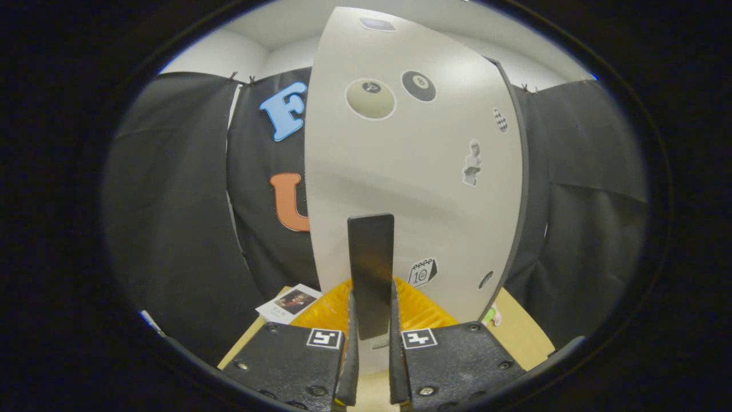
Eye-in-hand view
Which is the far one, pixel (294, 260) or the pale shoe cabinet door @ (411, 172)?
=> Pixel (294, 260).
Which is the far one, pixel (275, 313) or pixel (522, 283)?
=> Pixel (522, 283).
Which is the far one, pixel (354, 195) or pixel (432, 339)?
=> Pixel (354, 195).
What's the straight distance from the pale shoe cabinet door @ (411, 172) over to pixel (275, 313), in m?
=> About 0.405 meters.
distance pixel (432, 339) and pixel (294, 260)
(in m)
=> About 0.653 meters.
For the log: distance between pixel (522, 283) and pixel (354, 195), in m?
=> About 1.073 meters.
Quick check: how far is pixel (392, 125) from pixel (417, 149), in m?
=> About 0.031 meters.
